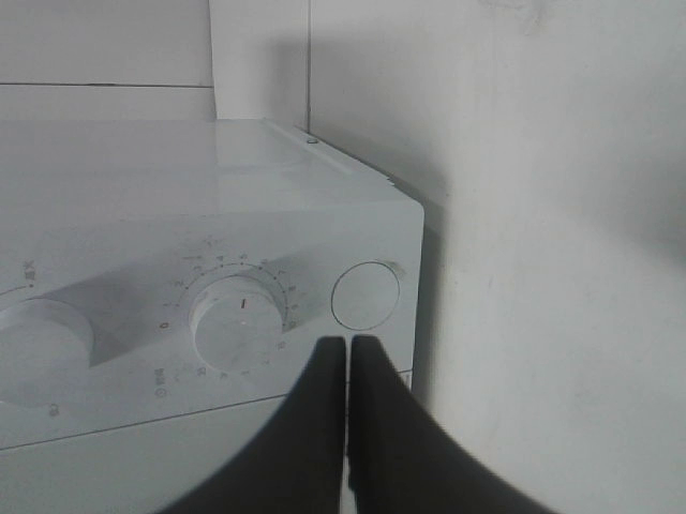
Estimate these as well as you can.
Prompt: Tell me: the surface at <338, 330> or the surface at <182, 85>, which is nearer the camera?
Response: surface at <338, 330>

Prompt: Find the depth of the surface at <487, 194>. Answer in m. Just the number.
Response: 0.237

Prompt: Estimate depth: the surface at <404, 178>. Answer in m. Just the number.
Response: 0.315

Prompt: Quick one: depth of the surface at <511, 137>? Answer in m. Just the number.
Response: 0.218

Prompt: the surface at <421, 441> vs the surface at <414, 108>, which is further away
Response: surface at <414, 108>

